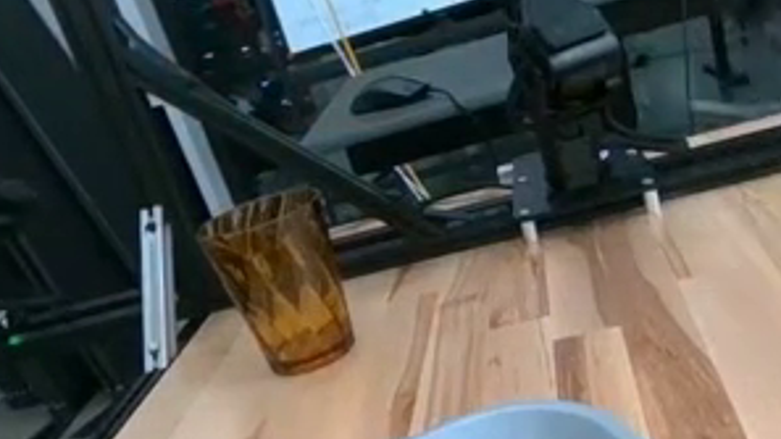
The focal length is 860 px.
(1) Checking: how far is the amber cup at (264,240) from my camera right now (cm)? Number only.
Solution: 58.6
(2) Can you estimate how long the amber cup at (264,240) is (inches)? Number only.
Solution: 5.0
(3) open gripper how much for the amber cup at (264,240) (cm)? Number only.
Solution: 7.6
